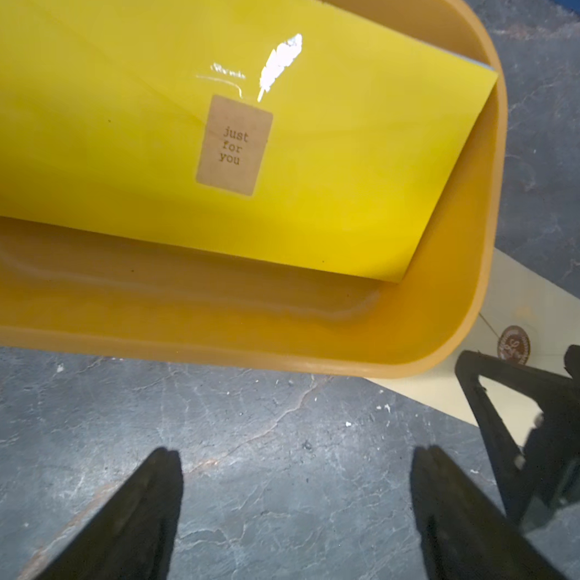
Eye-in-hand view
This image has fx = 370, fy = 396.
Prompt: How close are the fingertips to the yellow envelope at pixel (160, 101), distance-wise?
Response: ~130 mm

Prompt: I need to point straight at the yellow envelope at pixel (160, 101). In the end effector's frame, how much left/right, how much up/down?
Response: left: 53 mm / up: 72 mm

